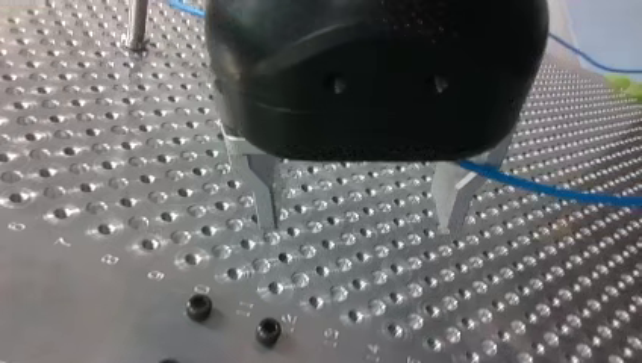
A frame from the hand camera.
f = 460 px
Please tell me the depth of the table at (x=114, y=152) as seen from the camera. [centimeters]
24.5 centimeters.
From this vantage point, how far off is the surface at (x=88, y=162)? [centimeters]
Its depth is about 23.4 centimeters.
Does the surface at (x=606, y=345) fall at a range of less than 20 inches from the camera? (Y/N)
Y
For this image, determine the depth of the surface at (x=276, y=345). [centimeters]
About 19.2 centimeters.
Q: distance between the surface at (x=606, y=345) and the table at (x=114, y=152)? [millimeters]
Roughly 292 millimeters in a straight line.
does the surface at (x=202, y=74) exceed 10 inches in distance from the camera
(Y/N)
Y
